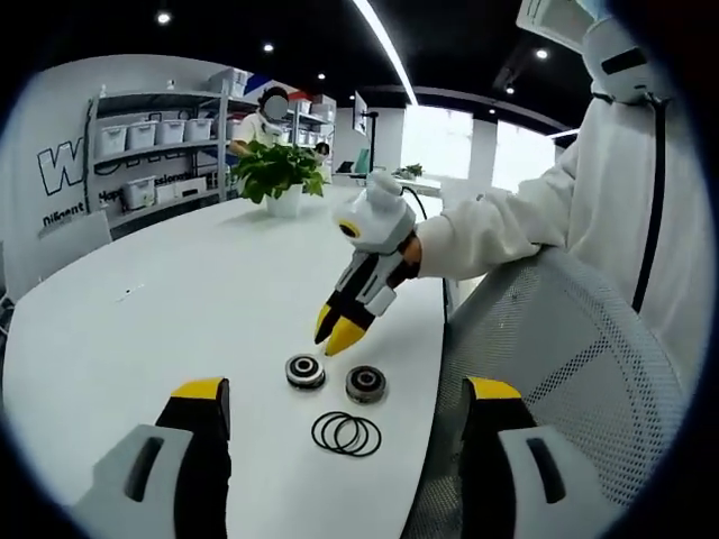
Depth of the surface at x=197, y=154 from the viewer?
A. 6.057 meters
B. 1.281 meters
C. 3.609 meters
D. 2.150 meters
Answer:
D. 2.150 meters
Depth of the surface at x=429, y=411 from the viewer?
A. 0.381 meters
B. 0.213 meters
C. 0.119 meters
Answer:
B. 0.213 meters
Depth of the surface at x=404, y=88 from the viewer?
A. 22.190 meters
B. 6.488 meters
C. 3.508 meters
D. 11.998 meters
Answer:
C. 3.508 meters
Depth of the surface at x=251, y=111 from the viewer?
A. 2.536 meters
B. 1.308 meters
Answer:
A. 2.536 meters
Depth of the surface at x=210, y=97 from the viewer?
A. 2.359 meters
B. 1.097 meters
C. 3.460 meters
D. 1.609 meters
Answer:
D. 1.609 meters
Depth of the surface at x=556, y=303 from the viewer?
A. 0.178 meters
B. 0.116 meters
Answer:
A. 0.178 meters
